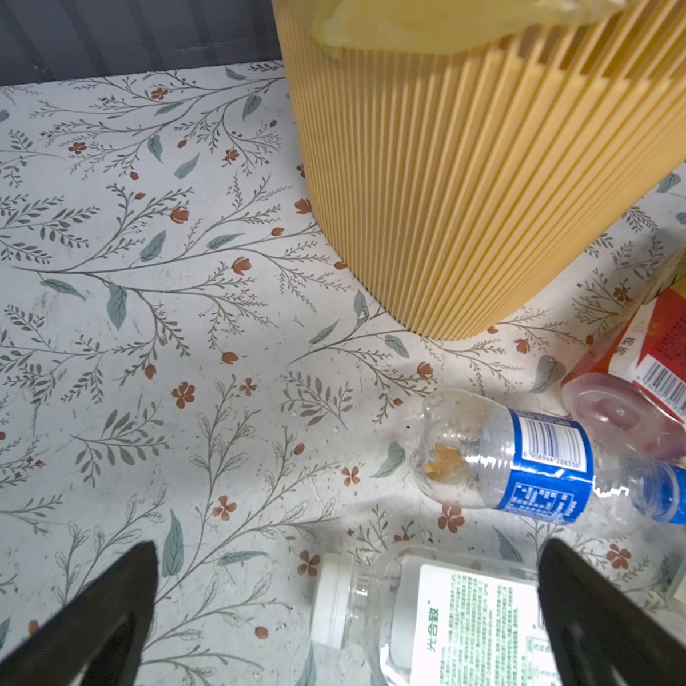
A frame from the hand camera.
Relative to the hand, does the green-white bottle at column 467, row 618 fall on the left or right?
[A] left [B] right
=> B
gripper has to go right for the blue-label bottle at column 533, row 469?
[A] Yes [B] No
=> A
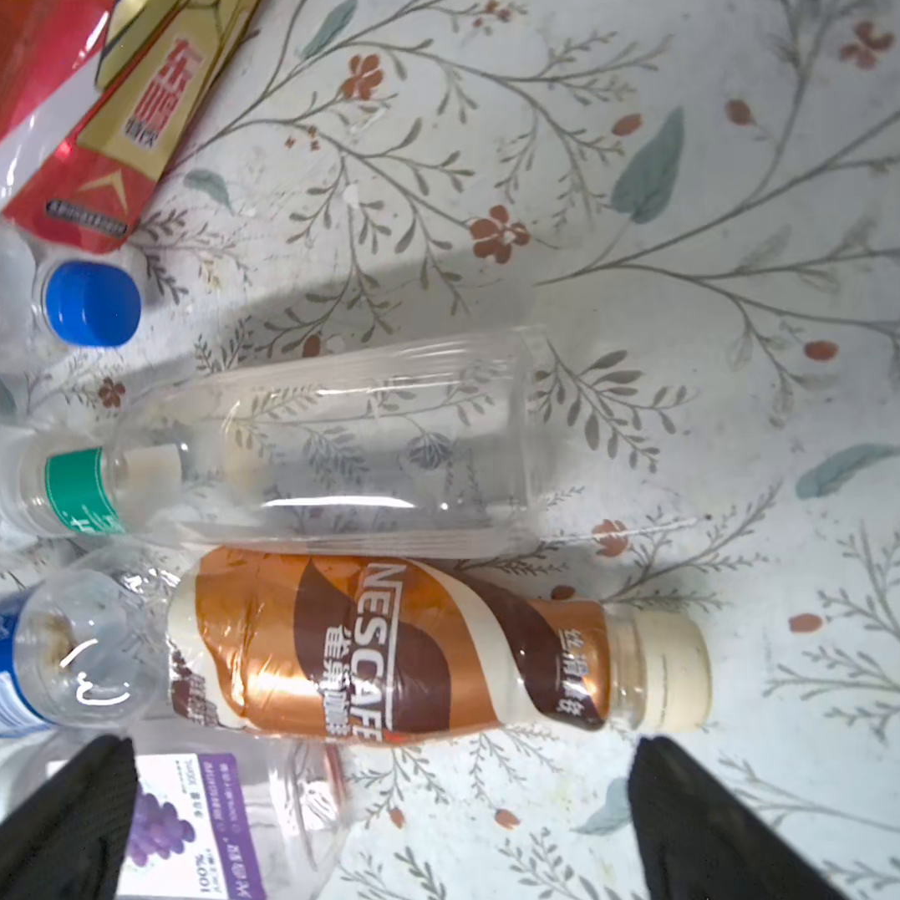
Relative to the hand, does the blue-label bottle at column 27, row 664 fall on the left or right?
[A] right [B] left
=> B
